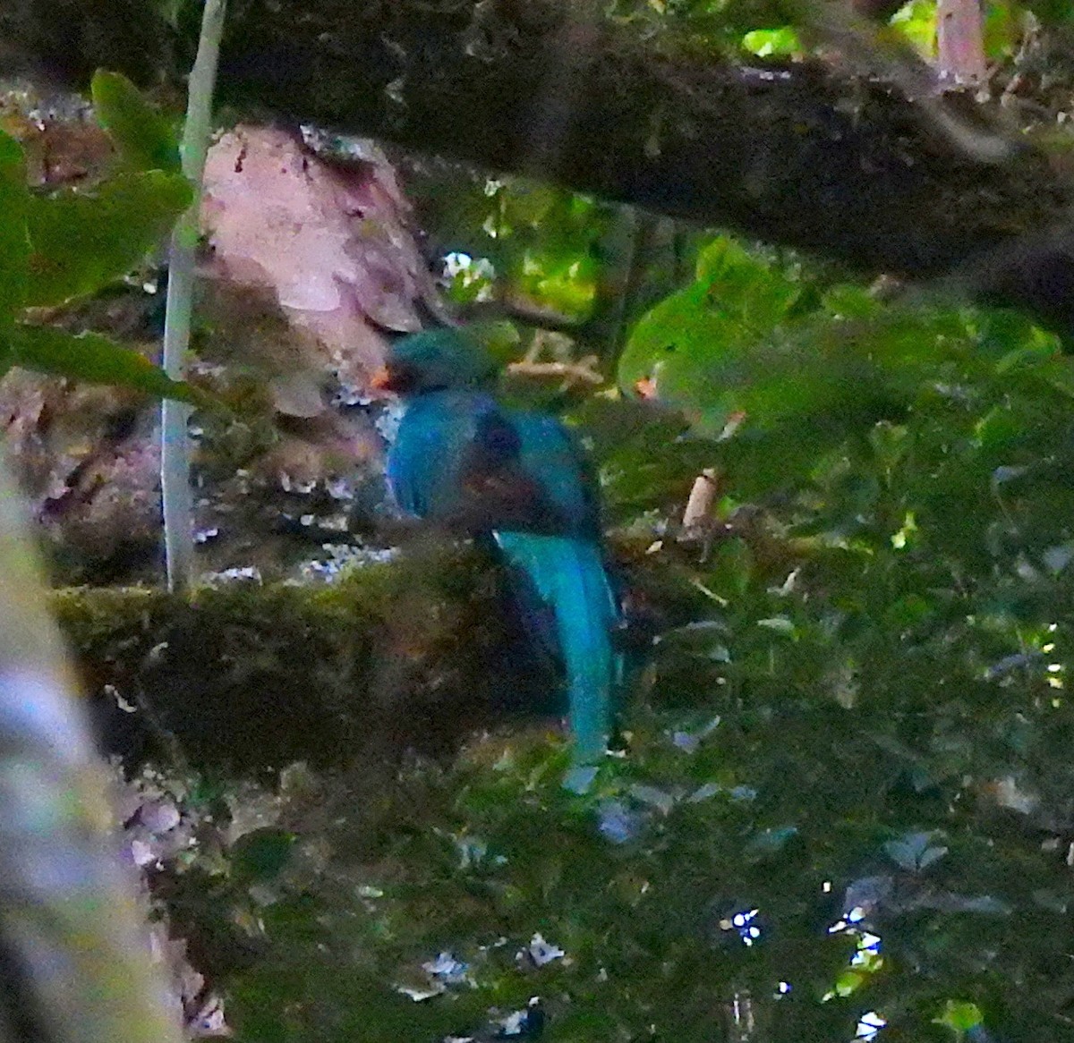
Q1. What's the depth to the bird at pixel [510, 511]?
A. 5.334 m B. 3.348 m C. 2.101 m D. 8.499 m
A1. C

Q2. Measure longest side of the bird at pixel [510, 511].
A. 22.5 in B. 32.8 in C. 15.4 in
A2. C

